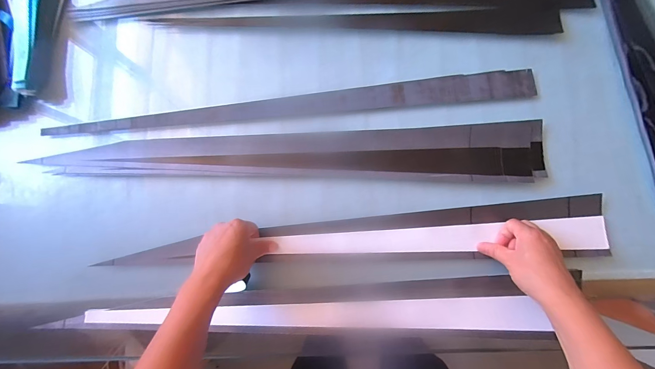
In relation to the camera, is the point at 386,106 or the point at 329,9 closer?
the point at 386,106

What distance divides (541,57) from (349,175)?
1.278 ft

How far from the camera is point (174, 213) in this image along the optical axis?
48.7cm

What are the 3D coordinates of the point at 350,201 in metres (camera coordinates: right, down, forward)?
(0.039, 0.028, 0.465)

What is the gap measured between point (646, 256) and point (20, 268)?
1.01m

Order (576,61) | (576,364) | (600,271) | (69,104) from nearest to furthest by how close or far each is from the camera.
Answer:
(576,364), (600,271), (576,61), (69,104)

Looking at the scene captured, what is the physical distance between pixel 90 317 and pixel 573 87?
0.87 meters

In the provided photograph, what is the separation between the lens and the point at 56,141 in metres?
0.52

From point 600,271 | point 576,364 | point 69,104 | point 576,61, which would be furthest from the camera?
point 69,104

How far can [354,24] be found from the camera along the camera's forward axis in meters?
0.51

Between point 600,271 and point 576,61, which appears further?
point 576,61

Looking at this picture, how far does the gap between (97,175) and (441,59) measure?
641mm

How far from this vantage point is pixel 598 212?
43.6 centimetres

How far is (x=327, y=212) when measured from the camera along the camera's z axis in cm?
46.7

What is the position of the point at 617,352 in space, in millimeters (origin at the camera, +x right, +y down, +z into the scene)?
(286, 165, 277)

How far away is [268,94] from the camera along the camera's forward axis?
50.5 cm

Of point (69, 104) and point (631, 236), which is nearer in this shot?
point (631, 236)

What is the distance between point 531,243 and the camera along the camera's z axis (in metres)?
0.37

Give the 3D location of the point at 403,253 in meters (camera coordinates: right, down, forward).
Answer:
(0.131, 0.120, 0.487)

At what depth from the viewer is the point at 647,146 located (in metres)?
0.44

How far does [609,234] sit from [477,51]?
0.36 m

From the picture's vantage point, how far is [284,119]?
0.50 m

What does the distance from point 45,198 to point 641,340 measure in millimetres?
1279
